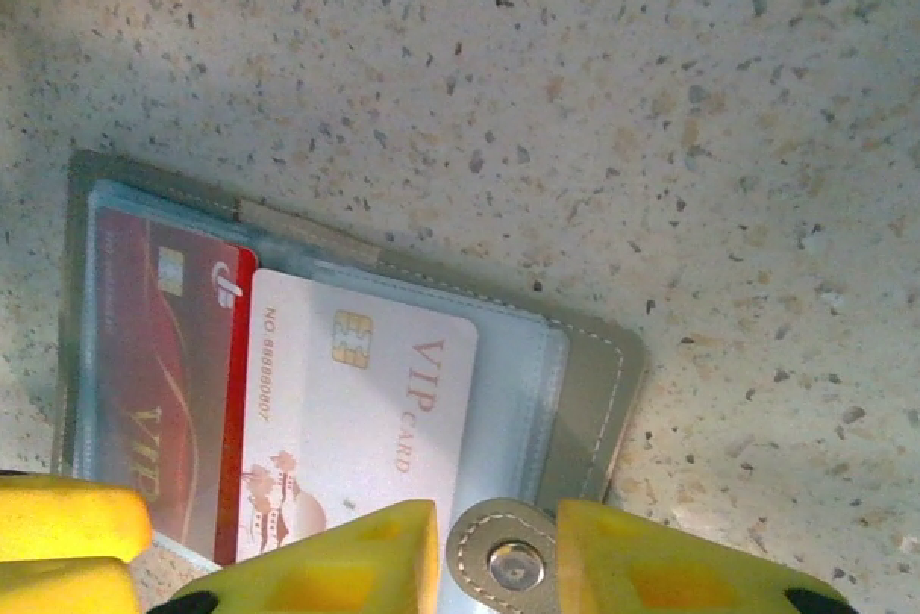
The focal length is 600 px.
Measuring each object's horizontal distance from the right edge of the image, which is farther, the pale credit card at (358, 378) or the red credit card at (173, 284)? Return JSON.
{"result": "the red credit card"}

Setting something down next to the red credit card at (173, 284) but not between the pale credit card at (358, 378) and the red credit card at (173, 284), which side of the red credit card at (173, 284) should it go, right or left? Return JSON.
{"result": "left"}

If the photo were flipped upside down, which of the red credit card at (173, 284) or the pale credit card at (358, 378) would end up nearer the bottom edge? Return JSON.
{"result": "the red credit card"}

